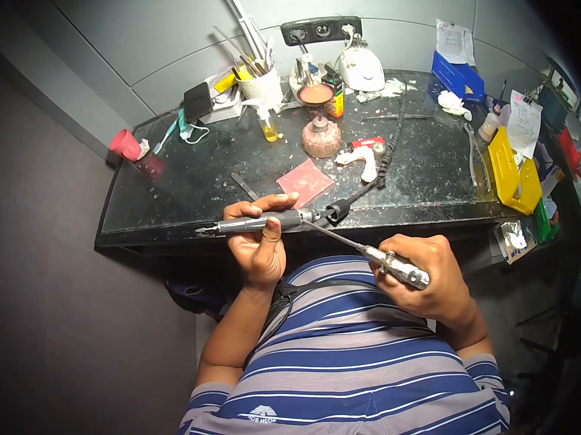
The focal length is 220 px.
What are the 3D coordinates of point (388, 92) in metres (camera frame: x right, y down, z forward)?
(0.266, -0.329, 0.480)

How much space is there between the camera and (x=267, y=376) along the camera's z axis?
0.219 m

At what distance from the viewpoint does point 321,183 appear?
411mm

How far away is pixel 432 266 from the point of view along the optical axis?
0.186 meters

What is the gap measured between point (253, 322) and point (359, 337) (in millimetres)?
175

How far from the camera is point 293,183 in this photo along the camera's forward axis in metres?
0.421

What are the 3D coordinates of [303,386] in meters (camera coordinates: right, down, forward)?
(0.020, 0.187, 0.197)

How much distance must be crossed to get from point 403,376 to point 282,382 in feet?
0.459

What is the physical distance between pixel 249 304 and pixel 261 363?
3.97 inches

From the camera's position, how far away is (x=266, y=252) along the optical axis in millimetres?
281

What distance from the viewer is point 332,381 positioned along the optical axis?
0.197 meters

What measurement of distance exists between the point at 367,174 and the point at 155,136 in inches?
24.61

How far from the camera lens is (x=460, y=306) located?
0.185m

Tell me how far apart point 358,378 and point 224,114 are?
60.6 cm

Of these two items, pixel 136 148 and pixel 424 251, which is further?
pixel 136 148

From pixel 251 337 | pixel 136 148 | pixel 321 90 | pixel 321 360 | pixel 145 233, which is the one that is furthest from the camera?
pixel 136 148

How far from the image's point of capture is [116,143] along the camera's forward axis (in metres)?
0.481

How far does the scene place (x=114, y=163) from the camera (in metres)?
0.607

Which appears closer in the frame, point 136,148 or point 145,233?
point 145,233

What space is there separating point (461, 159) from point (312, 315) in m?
0.450

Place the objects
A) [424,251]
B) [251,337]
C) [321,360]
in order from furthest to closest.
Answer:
[251,337]
[321,360]
[424,251]

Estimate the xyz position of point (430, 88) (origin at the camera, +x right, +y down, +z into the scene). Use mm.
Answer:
(419, -376, 471)
